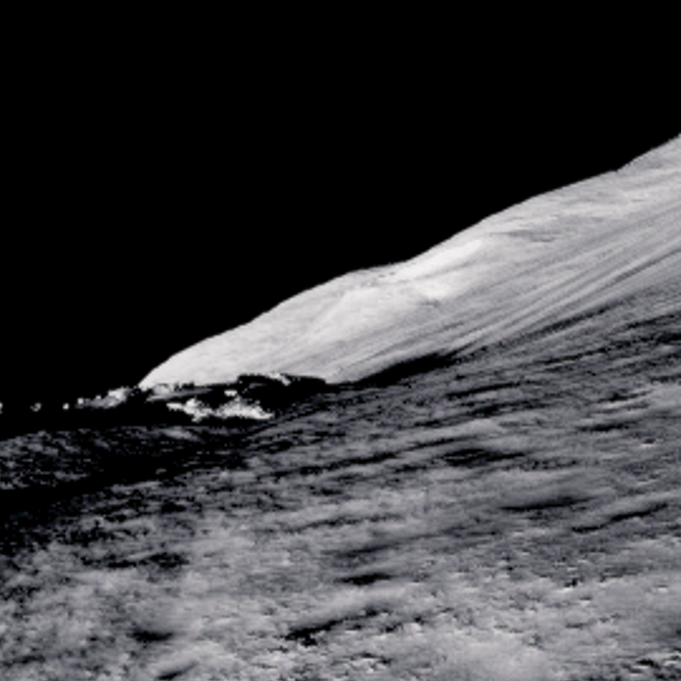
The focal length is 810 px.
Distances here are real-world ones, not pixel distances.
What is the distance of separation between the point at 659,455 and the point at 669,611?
4.23 metres

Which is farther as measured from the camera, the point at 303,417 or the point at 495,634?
the point at 303,417

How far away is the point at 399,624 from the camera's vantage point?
6178 mm

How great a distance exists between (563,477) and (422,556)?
7.48 feet

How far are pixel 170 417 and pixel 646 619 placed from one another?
31.3 meters

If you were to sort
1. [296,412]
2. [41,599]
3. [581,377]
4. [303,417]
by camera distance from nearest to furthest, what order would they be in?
1. [41,599]
2. [581,377]
3. [303,417]
4. [296,412]

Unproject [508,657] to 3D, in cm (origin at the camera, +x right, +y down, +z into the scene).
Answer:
(99, 198, 511)

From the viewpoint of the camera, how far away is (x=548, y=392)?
15711 millimetres

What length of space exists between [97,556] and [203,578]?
13.2ft

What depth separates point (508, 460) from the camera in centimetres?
1101

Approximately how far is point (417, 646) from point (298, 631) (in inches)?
56.5

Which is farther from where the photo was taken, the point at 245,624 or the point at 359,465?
the point at 359,465

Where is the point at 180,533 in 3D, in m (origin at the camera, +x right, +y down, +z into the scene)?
(-2.68, 3.27, 12.93)

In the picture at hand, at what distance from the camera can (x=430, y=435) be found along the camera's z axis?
14783mm

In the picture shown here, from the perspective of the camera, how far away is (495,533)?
25.8 feet

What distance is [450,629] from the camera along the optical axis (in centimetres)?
579

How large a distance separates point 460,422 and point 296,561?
6.43m

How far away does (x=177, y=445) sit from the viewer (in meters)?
27.3

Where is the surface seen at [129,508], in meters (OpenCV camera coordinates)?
(-4.58, 3.70, 16.70)

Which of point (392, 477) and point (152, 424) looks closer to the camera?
point (392, 477)

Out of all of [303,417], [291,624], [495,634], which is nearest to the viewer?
[495,634]

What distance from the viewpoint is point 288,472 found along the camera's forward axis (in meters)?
15.5

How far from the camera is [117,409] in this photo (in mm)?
54525
